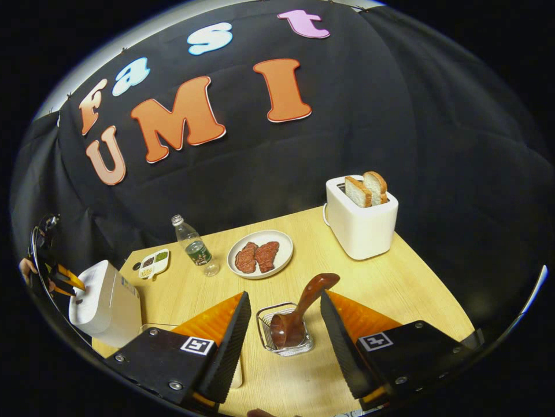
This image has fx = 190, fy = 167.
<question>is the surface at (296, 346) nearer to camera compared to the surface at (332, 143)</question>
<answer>Yes.</answer>
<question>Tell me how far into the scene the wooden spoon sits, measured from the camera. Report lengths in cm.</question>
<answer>20.5 cm.</answer>
